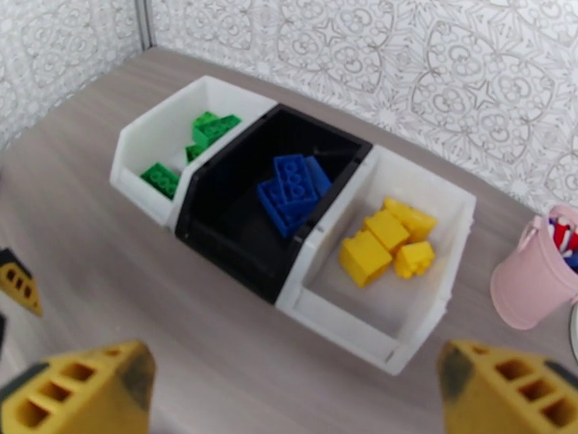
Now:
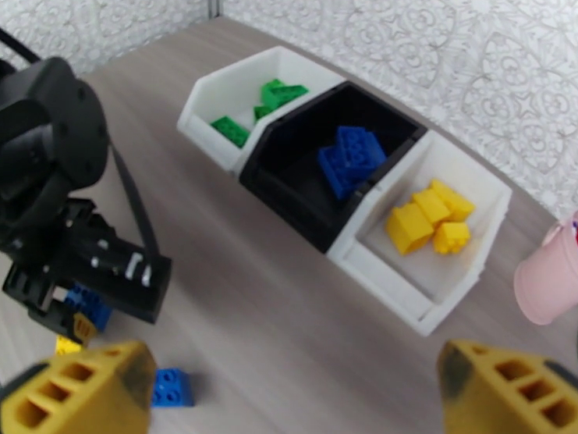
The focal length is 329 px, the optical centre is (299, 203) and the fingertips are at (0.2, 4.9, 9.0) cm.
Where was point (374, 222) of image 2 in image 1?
[325, 258]
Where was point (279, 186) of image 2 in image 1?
[215, 239]
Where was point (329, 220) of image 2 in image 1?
[271, 269]
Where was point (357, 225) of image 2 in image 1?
[303, 270]
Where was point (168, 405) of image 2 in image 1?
out of view
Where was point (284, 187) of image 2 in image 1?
[220, 239]
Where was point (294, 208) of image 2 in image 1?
[233, 261]
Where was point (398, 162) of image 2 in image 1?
[342, 191]
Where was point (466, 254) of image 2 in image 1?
[432, 275]
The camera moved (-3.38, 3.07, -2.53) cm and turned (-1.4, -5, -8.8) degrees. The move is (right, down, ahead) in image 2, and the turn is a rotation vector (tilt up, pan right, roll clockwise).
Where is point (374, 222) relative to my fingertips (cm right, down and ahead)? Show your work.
Match in image 1: (325, 258)
Lens distortion: small
Corrected for the turn = (325, 258) rotated by (1.4, 5, 8.8) degrees = (346, 256)
Parallax in y = 256 − 222 = 34 px
Pixels from centre = 256 − 203 = 53 px
Depth = (focal length × move down − pixels from centre × move ahead) / parallax = (329 × 3.07 − 53 × (-2.53)) / 34 = (1010.03 − (-134.09)) / 34 = 1144.12 / 34 = 33.7 cm
Right of the camera ≈ 7.8 cm
Down from the camera ≈ 2.0 cm
Offset = (right, down, depth) − fingertips = (7.8, 2.0, 33.7) − (0.2, 4.9, 9.0) = (7.6, -2.9, 24.7) cm
Is that point where the fingertips would close? no
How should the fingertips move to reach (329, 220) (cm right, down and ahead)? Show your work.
Match in image 1: (271, 269)
Lens distortion: small
Corrected for the turn = (271, 269) rotated by (1.4, 5, 8.8) degrees = (291, 258)
Parallax in x = 291 − 329 = -38 px
Pixels from centre = 291 − 299 = -8 px
Depth = (focal length × move right − pixels from centre × move ahead) / parallax = (329 × (-3.38) − (-8) × (-2.53)) / (-38) = (-1112.02 − 20.24) / (-38) = -1132.26 / (-38) = 29.8 cm
Right of the camera = (x − centre x) × depth / focal length = (329 − 299) × 29.8 / 329 = 2.7 cm
Down from the camera = (y − centre y) × depth / focal length = (220 − 203) × 29.8 / 329 = 1.5 cm
Offset = (right, down, depth) − fingertips = (2.7, 1.5, 29.8) − (0.2, 4.9, 9.0) = (2.5, -3.4, 20.8) cm
Is that point where the fingertips would close? no
